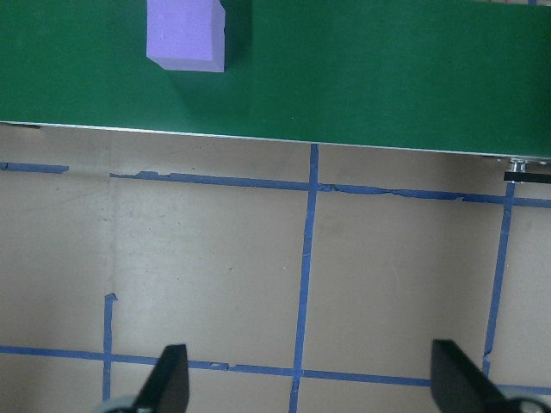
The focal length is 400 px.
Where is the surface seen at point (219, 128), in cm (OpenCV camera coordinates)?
(-6.1, -8.0, 41.1)

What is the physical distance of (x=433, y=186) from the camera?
49.0 cm

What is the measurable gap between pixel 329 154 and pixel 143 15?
0.253 m

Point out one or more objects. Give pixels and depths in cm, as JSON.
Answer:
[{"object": "block", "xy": [187, 33], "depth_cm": 35.0}]

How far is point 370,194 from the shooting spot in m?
0.493

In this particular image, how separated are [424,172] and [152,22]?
34.2 cm

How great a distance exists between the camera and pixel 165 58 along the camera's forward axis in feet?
1.174

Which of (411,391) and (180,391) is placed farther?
(411,391)

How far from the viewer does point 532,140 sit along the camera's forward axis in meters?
0.404

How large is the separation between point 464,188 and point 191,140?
34.1 centimetres

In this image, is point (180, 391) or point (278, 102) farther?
point (278, 102)

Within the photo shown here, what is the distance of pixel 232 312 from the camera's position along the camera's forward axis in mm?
514

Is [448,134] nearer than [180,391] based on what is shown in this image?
No

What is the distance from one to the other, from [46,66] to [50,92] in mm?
26

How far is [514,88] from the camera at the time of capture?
401 mm

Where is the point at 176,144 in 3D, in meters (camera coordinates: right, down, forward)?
(-0.127, -0.077, 0.493)

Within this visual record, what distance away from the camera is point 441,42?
15.71 inches

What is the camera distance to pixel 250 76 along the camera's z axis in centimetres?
40.6
